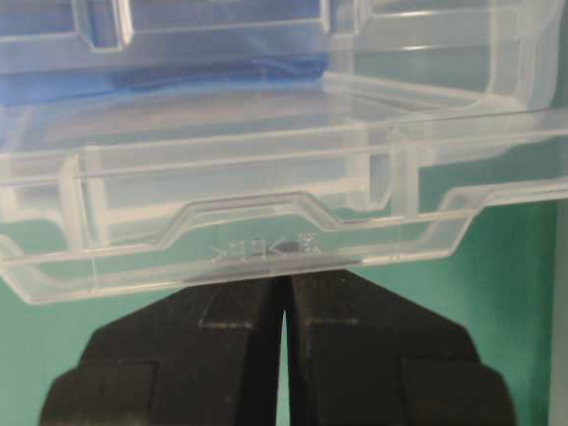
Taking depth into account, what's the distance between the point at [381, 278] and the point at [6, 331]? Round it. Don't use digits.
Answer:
twenty centimetres
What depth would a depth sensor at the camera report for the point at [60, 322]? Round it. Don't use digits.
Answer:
thirty-three centimetres
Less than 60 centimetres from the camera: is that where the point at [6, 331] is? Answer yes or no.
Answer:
yes
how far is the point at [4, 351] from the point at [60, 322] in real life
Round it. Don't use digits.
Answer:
three centimetres
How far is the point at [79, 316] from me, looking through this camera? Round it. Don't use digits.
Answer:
thirty-three centimetres
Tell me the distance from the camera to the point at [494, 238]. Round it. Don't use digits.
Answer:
thirty-seven centimetres
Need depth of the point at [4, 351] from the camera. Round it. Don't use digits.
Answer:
thirty-two centimetres
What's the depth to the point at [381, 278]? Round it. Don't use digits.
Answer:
thirty-six centimetres
